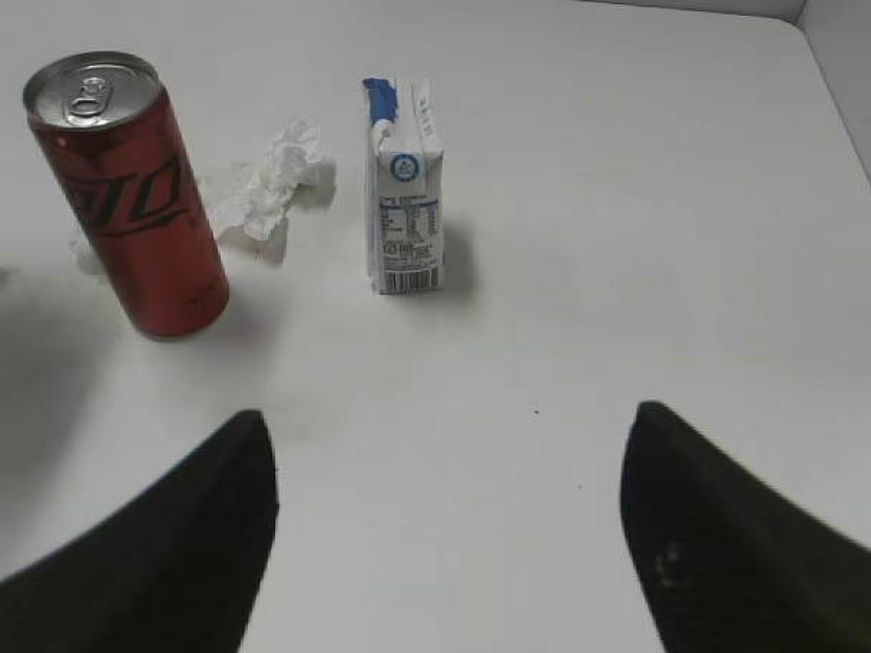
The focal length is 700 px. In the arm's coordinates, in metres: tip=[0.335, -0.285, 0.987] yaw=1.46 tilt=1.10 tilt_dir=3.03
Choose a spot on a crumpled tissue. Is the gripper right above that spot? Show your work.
Crumpled tissue: pixel (265, 178)
Where the gripper would land: below the picture
Gap right in the picture ≈ -0.109 m
Gap up in the picture ≈ 0.287 m
Picture right, in the arm's axes = (cos(yaw), sin(yaw)) = (cos(1.46), sin(1.46)) = (0.111, 0.994)
Picture up, in the arm's axes = (-sin(yaw), cos(yaw)) = (-0.994, 0.111)
Move = gap right × picture right + gap up × picture up = -0.109 × (0.111, 0.994) + 0.287 × (-0.994, 0.111) = (-0.297, -0.076) m
Goal = tip + move = (0.335, -0.285) + (-0.297, -0.076) = (0.038, -0.361) m
Distance to move = √((-0.297)² + (-0.076)²) = 0.307 m
Lined up (within 0.02 m)? 0.307 ≥ 0.02, so no
